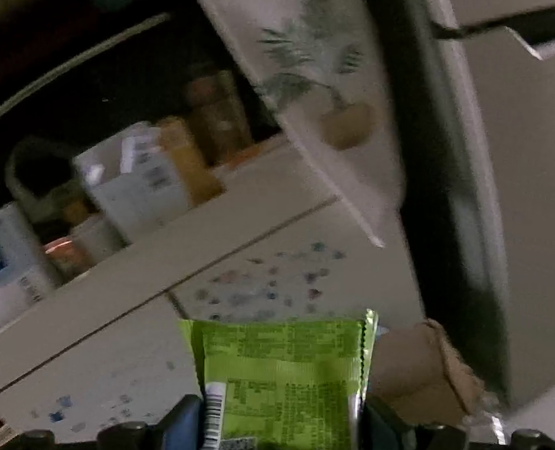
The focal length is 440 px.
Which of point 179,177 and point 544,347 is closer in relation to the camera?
point 179,177

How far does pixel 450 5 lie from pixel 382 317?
37.3 centimetres

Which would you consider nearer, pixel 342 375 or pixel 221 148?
pixel 342 375

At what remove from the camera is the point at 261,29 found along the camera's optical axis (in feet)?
1.221

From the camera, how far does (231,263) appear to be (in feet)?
1.479

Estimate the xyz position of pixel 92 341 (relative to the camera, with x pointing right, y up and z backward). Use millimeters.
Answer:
(-197, -118, -425)

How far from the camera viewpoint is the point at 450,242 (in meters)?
0.571

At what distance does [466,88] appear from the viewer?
1.239 feet

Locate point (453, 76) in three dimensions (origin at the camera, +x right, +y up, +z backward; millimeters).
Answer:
(172, 154, -398)

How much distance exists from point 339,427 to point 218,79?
427mm

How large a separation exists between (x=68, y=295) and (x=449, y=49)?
445 millimetres

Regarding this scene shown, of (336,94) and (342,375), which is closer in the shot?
(342,375)

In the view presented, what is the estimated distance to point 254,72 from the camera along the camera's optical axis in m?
0.386

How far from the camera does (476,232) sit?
503 millimetres

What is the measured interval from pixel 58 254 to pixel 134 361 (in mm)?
143

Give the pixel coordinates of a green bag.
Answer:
(284,383)

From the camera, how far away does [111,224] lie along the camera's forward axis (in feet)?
1.444

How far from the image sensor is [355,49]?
1.335ft
